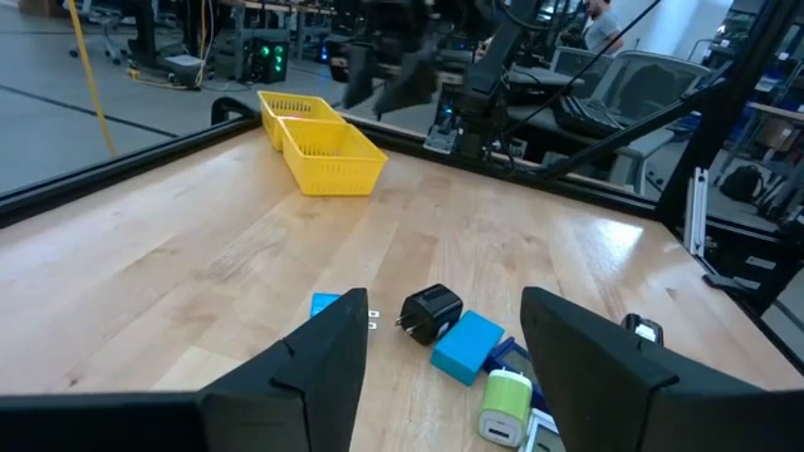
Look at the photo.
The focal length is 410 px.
Along the image's vertical axis, the black charger at pixel (434, 305) is displaced from the green charger at pixel (509, 388) in this direction: up.
The green charger at pixel (509, 388) is out of line with the gripper, and to fix that it must be moved in the image to the left.
